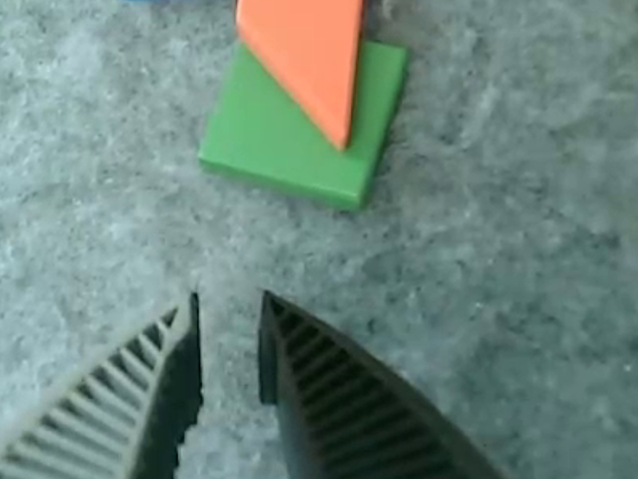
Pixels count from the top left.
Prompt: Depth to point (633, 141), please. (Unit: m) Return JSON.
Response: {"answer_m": 0.139}

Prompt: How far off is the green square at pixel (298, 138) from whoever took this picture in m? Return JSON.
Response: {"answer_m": 0.137}

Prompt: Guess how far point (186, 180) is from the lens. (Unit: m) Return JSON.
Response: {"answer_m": 0.140}

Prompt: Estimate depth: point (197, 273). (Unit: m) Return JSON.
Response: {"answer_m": 0.140}

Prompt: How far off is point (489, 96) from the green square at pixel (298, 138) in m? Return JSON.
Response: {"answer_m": 0.037}

